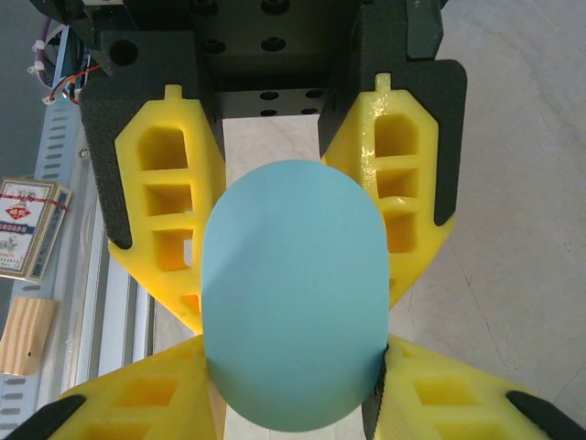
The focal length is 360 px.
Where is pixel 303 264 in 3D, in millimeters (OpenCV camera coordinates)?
(3, 9, 75)

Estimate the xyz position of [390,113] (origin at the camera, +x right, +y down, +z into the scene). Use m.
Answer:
(0.023, -0.025, 0.082)

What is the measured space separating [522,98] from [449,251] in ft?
0.521

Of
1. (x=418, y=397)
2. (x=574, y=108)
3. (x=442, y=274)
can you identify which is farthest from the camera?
(x=574, y=108)

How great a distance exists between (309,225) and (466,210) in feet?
0.853

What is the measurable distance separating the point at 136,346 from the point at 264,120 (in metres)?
0.227

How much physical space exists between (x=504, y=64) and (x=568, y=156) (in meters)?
0.102

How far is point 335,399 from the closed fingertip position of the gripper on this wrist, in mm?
19

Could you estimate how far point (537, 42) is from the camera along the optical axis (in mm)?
332

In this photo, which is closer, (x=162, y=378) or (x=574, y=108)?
(x=162, y=378)

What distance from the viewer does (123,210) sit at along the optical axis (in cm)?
8.3

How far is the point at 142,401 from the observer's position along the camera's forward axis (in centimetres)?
7.1

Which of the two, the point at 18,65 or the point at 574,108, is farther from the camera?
the point at 18,65

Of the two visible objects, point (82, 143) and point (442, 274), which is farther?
point (82, 143)

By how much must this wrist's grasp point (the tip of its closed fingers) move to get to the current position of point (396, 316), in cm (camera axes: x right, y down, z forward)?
(8.1, 3.8, 18.2)

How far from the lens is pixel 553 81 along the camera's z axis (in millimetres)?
318

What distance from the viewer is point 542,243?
0.278 metres

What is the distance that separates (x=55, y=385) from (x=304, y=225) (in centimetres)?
31.5

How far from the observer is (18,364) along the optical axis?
0.288m

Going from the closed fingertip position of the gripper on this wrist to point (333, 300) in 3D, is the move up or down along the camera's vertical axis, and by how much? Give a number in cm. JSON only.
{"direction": "up", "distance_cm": 1.9}

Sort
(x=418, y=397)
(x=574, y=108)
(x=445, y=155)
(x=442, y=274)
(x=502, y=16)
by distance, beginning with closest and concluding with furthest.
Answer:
1. (x=418, y=397)
2. (x=445, y=155)
3. (x=442, y=274)
4. (x=574, y=108)
5. (x=502, y=16)

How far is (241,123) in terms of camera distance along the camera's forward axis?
13.58 inches

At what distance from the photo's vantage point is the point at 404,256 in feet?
0.297

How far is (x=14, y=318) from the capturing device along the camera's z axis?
11.54 inches

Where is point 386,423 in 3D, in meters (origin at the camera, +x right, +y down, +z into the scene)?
(0.019, 0.039, 0.069)

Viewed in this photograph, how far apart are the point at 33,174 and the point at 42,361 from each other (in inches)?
7.13

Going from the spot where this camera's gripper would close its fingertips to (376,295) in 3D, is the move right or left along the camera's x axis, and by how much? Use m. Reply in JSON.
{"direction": "right", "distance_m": 0.017}
